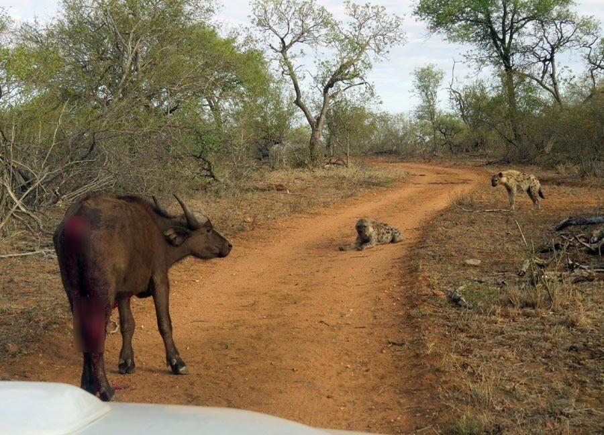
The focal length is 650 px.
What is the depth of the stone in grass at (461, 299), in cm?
714.5
